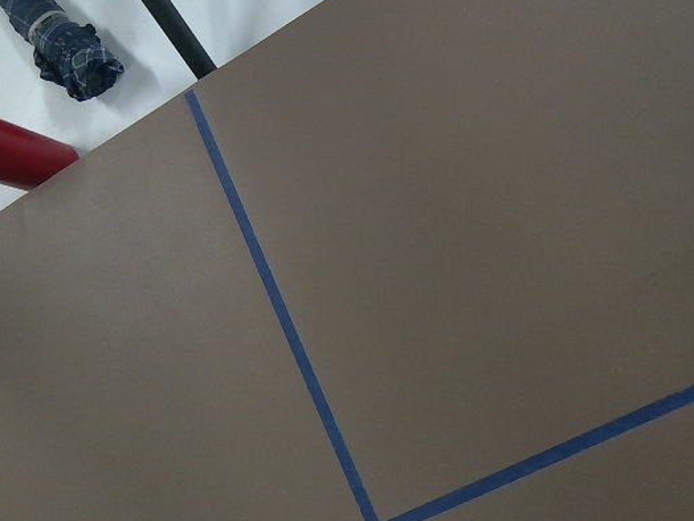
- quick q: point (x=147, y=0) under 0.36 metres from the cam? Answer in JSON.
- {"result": false}
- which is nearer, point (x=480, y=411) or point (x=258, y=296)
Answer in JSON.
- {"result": "point (x=480, y=411)"}
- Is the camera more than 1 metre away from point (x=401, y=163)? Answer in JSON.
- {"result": false}
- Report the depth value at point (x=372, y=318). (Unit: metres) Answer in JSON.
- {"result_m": 0.473}
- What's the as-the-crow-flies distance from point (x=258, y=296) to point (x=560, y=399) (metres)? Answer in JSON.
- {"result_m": 0.245}
